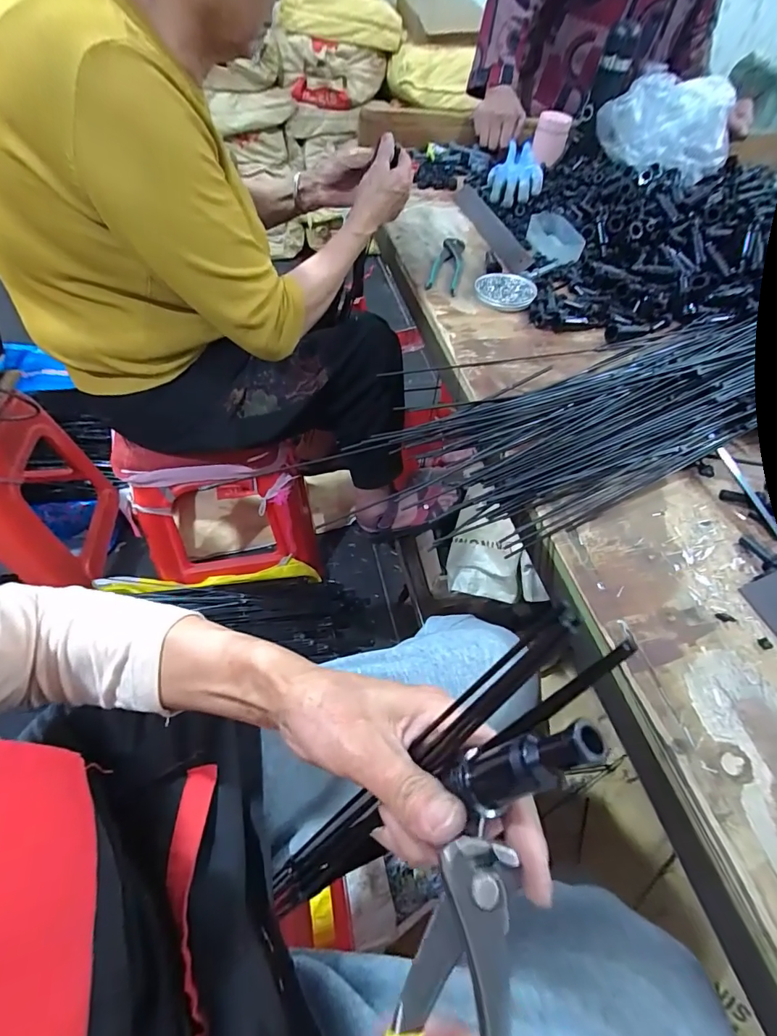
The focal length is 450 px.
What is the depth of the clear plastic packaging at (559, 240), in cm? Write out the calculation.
Endpoints: (526, 239), (584, 239)
Physical size ≈ 9.9 cm
Size in the image = 584 - 526 = 58 px
Depth = focal length * physical size / size in the image = 450 * 9.9 / 58 = 76.8 cm
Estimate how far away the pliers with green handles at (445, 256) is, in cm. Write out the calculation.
Endpoints: (447, 238), (430, 289)
Physical size ≈ 8.4 cm
Size in the image = sqrt((447 - 430)^2 + (289 - 238)^2) = 54 px
Depth = focal length * physical size / size in the image = 450 * 8.4 / 54 = 70.0 cm
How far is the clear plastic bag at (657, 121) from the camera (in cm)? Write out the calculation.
Endpoints: (595, 128), (728, 128)
Physical size ≈ 25.2 cm
Size in the image = 728 - 595 = 133 px
Depth = focal length * physical size / size in the image = 450 * 25.2 / 133 = 85.3 cm
